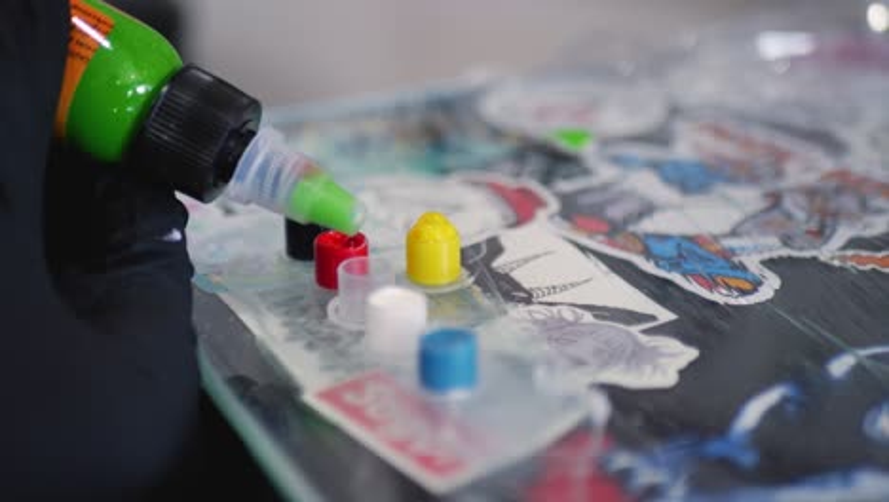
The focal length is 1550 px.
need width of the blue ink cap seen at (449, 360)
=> 0.4 inches
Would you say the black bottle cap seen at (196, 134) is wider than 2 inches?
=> No
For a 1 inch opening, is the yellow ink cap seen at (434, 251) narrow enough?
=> Yes
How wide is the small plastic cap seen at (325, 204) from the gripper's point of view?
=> 0.4 inches
